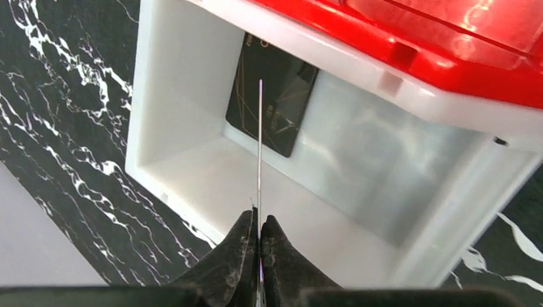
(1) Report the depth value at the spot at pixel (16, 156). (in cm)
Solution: 51.5 centimeters
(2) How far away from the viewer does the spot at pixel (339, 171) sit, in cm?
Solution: 23.2 centimeters
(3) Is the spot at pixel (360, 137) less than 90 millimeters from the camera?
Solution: No
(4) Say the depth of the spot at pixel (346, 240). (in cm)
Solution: 22.2 centimeters
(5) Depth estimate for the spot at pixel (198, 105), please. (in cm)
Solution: 23.2 centimeters
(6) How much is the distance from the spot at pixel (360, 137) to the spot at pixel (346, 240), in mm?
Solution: 61 millimeters
